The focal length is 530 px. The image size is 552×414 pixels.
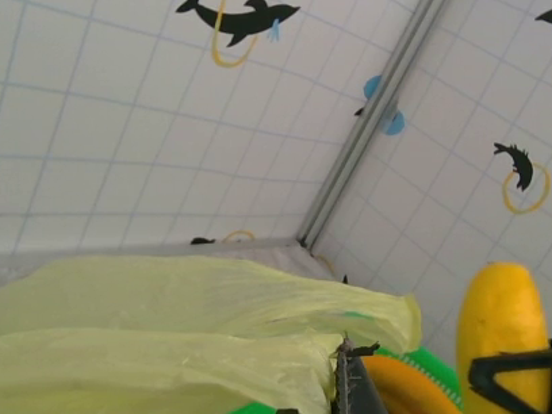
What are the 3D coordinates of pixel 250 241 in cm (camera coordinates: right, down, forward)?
(-4.1, 5.9, 92.7)

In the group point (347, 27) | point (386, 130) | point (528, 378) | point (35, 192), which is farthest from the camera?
point (386, 130)

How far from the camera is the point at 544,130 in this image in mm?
749

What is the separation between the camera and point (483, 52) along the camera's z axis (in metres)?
0.809

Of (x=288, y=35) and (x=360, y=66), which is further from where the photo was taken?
(x=360, y=66)

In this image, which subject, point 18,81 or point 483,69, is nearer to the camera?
point 18,81

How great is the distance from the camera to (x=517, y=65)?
30.47 inches

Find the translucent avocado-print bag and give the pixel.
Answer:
(134,332)

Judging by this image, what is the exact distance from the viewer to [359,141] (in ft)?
3.078

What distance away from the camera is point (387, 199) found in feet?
3.045

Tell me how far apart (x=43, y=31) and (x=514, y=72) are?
2.101 feet

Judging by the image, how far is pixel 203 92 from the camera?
2.274 ft

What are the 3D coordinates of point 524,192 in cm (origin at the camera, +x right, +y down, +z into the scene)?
(37.4, -2.1, 76.8)

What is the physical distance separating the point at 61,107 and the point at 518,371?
0.511m

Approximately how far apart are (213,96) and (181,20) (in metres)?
0.116

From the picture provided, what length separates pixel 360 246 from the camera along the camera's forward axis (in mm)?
965

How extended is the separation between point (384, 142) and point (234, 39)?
36.8 cm

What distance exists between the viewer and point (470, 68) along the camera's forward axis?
32.48 inches
